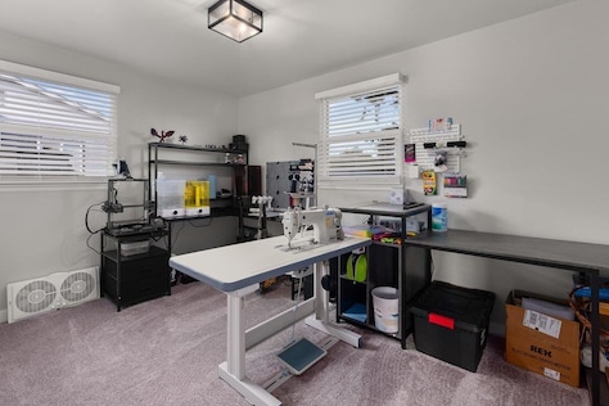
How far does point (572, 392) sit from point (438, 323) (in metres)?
0.76

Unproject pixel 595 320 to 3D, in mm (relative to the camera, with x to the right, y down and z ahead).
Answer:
(1510, 598, 1635)

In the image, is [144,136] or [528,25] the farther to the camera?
[144,136]

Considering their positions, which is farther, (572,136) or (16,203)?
(16,203)

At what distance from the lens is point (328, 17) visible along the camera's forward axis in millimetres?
2304

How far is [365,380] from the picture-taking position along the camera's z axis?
201cm

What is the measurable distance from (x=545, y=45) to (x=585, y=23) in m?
0.24

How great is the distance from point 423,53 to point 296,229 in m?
2.15

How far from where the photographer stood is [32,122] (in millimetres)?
2800

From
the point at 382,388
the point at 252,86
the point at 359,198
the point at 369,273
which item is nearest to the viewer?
the point at 382,388

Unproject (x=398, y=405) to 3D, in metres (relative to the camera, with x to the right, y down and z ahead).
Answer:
(0.53, 1.13, 1.81)

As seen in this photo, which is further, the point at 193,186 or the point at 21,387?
the point at 193,186

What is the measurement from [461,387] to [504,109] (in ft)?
6.72

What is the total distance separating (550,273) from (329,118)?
2.51 meters

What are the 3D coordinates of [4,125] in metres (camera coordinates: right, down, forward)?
(-2.65, -0.70, 2.64)

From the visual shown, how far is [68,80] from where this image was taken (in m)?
2.90

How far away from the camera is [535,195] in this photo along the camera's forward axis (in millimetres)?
2358

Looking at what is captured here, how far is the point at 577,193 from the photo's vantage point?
2.20 meters

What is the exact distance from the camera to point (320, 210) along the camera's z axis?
211cm

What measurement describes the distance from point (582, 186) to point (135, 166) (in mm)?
4151

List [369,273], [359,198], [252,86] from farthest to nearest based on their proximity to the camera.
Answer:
[252,86] → [359,198] → [369,273]

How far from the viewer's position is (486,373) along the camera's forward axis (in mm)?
2069

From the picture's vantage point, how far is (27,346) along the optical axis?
2380mm
